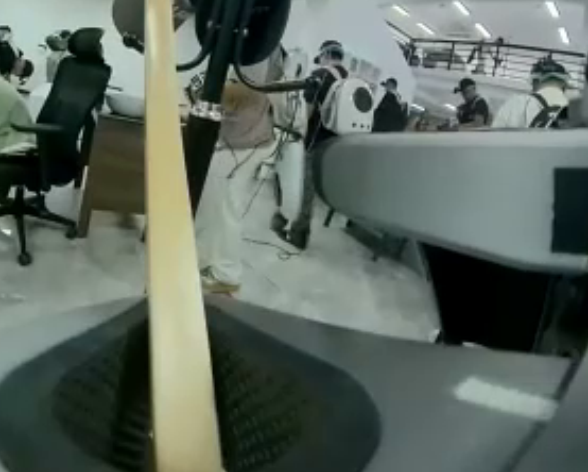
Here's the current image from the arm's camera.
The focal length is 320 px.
Q1. Given the spot at pixel (251,273) and the spot at pixel (132,154), return the one closer to the camera.
A1. The spot at pixel (132,154), by the look of it.

Q2. Given the spot at pixel (117,152) and the spot at pixel (228,69), return the one closer to the camera.
A2. The spot at pixel (228,69), by the look of it.

Q3. Given the spot at pixel (49,311) and the spot at pixel (105,81), return the one closer to the camera.
A3. The spot at pixel (49,311), by the look of it.

Q4. What's the depth of the spot at pixel (54,181) in this frame? [meters] No need to be exact.
A4. Roughly 1.3 m.

Q5. Tell me the distance between the spot at pixel (54,181) and the spot at pixel (228,69). [meters] No need to be exact.
A5. Just about 1.4 m.

